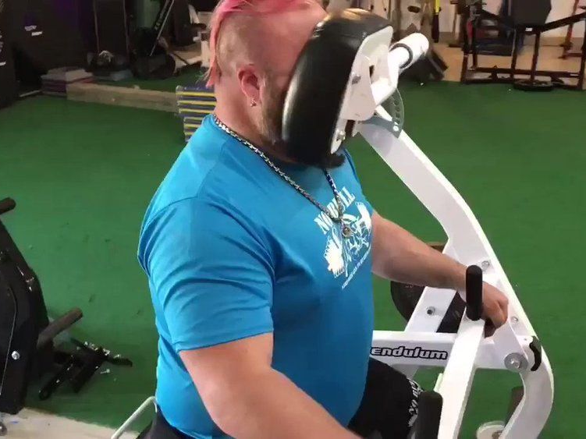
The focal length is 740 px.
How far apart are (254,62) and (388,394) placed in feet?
2.59

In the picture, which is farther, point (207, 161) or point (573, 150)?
point (573, 150)

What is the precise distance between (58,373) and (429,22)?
6236 millimetres

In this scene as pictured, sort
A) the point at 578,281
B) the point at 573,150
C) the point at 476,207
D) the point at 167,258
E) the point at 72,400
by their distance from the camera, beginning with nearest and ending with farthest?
the point at 167,258, the point at 72,400, the point at 578,281, the point at 476,207, the point at 573,150

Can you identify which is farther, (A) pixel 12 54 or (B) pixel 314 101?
(A) pixel 12 54

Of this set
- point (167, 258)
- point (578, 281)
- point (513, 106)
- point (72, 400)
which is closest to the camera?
point (167, 258)

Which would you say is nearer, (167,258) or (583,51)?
(167,258)

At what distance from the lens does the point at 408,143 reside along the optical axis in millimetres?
1678

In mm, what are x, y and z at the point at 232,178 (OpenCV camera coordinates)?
(-87, -59, 1077)

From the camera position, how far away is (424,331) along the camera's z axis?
190 cm

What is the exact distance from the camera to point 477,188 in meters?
4.08

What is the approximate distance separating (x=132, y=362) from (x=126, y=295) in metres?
0.49

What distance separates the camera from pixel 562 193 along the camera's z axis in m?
4.00

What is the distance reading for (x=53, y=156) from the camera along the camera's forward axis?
4717 millimetres

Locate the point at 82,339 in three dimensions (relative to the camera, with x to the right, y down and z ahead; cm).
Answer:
(-75, 43, 266)

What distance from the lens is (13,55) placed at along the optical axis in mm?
6295

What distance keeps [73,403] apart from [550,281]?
1.91m

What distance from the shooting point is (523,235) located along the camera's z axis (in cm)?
346

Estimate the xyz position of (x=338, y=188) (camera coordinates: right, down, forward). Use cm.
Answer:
(8, -6, 132)

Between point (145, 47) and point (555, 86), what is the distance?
3.86m

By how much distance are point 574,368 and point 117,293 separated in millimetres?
1735

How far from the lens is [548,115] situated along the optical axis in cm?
566

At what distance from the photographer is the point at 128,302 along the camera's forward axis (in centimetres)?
290
